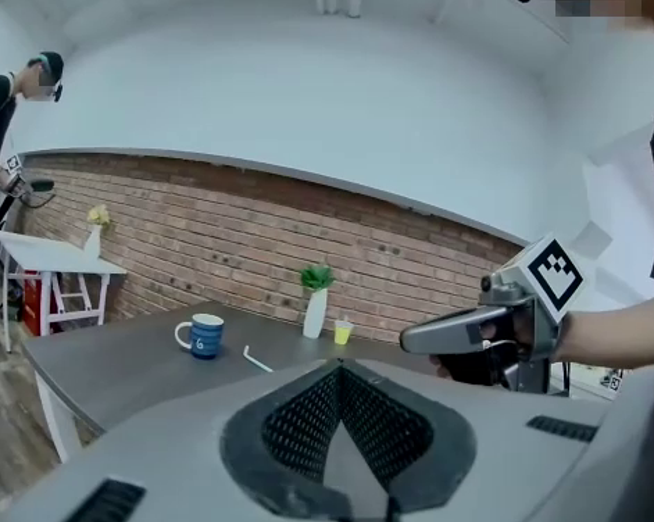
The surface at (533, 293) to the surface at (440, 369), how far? 125 mm
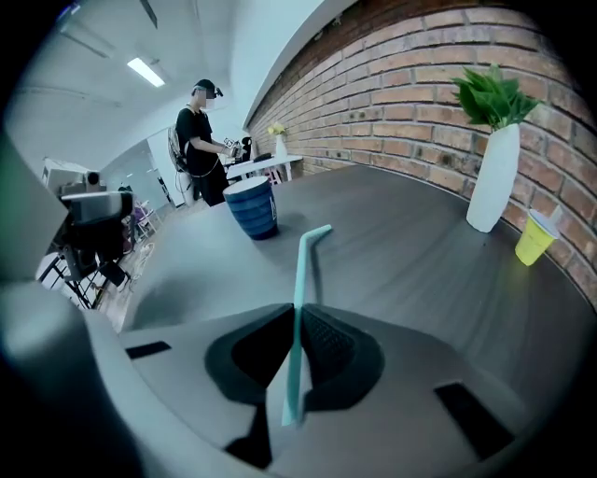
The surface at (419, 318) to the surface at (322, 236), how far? 172 mm
